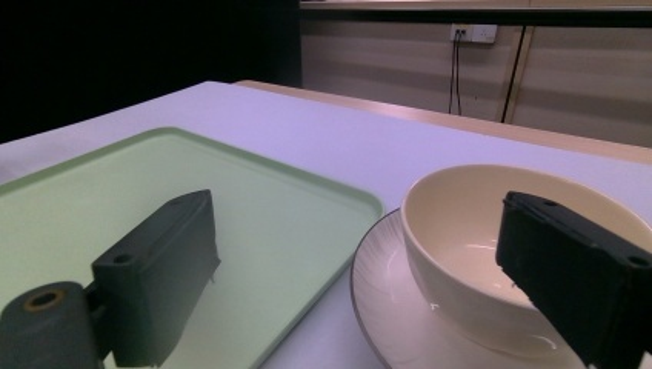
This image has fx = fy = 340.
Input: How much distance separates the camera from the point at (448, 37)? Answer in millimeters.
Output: 1450 millimeters
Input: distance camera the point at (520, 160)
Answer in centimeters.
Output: 37.7 centimeters
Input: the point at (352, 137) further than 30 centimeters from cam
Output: yep
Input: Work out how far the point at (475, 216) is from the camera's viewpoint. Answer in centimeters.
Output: 22.7 centimeters
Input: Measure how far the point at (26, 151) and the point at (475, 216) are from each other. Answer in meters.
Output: 0.578 meters
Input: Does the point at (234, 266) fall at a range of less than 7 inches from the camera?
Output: nope
